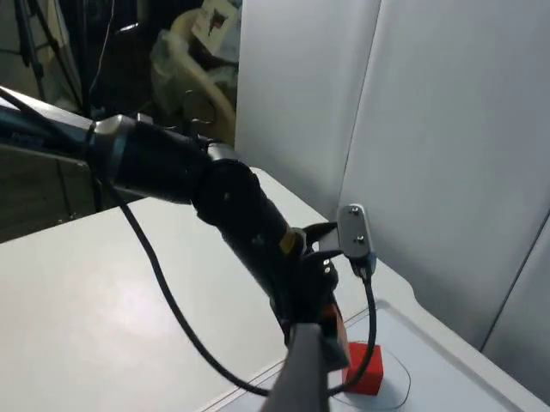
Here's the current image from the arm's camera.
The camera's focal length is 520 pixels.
Q1. Please report the distance between the lens and point (322, 218).
A) 43.1in B) 23.4in
A1. A

Q2. Estimate the camera's range to point (74, 379).
A) 117.3in B) 57.8in C) 28.5in
A2. C

Q3. For this photo, is point (327, 312) or the red cube at (371, 377) closer to the camera?
A) point (327, 312) B) the red cube at (371, 377)
A3. A

Q4. Depth reading at point (297, 136)?
A) 45.5in B) 32.1in
A4. A

